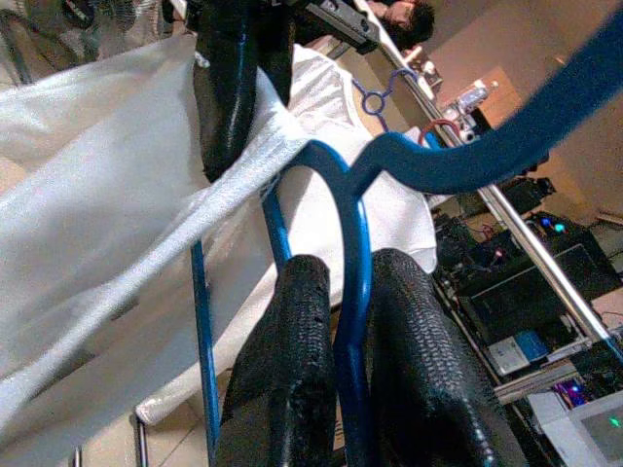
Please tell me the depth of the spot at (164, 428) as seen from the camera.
approximately 35.4 in
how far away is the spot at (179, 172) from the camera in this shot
approximately 6.7 in
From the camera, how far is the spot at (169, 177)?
approximately 6.7 in
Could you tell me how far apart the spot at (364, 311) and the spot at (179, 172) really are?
approximately 4.8 in
